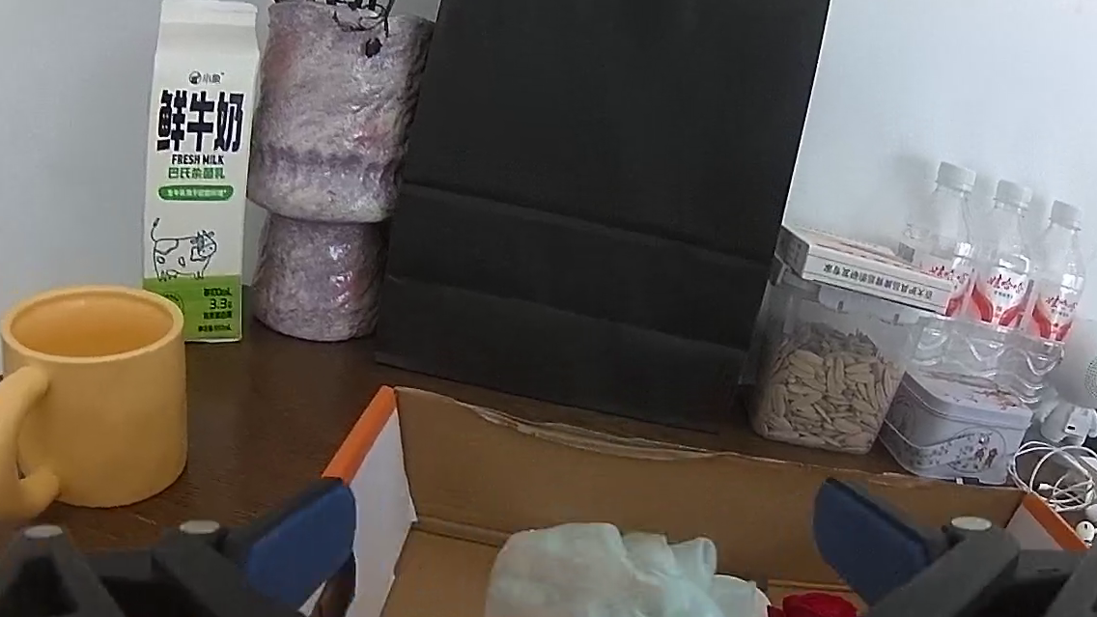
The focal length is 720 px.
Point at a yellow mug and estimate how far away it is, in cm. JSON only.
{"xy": [93, 394], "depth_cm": 25.1}
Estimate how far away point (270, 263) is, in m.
0.49
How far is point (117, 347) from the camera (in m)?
0.31
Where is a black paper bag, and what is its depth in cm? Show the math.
Pixel: (604, 162)
Edge pixels: (426, 68), (796, 152)
Size in the image = sqrt((796 - 426)**2 + (152 - 68)**2) = 379 px
Real size ~ 24.9 cm
Distance = focal length * real size / size in the image = 720 * 24.9 / 379 = 47.3 cm
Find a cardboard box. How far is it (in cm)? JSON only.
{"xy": [591, 480], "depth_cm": 31.5}
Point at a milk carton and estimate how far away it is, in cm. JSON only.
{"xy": [199, 173], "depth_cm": 41.7}
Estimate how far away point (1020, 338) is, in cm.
54.7
